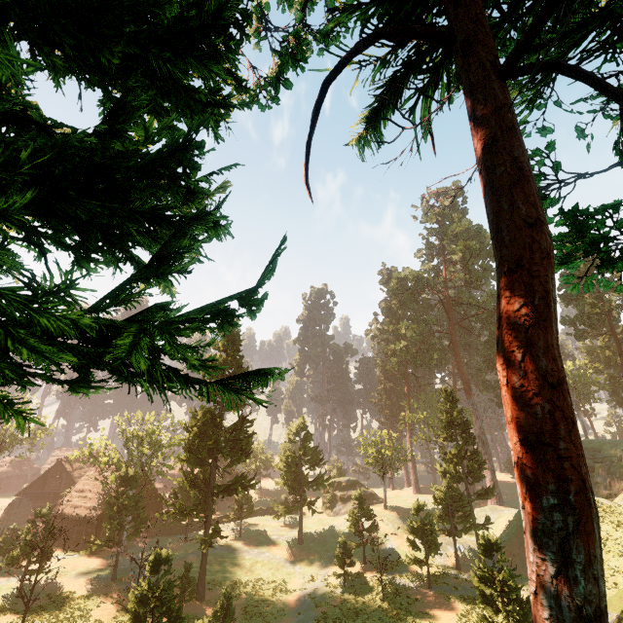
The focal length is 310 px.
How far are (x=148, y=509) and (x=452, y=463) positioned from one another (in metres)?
36.7

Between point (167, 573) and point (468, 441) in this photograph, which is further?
point (468, 441)

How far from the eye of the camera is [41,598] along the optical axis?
79.6ft

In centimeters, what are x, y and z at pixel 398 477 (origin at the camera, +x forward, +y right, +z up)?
(7912, 2213, -4216)

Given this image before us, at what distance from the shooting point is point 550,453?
9.10ft

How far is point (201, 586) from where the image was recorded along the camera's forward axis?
2639 centimetres

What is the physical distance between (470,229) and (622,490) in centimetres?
3727

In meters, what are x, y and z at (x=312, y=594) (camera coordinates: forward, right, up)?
(26.28, 0.12, -23.86)

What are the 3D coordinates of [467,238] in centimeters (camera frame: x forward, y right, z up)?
(5606, 2812, 1323)

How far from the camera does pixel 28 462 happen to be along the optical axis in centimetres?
6800

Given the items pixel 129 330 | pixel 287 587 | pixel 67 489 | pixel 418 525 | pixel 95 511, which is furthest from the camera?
pixel 67 489

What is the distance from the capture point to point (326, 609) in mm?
23562

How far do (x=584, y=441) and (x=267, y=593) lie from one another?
155 feet

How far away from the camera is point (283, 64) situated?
20.3ft

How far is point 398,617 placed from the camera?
2145cm

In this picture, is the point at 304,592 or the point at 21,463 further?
the point at 21,463

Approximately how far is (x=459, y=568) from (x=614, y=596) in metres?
21.4

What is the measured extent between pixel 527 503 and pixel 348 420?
8146 cm

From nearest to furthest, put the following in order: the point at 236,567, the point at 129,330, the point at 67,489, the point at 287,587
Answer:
the point at 129,330 < the point at 287,587 < the point at 236,567 < the point at 67,489

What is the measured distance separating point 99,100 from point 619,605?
20934mm

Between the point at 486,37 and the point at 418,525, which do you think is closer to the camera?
the point at 486,37

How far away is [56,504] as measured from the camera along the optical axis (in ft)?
121

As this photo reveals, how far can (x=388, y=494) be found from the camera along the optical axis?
5525 cm
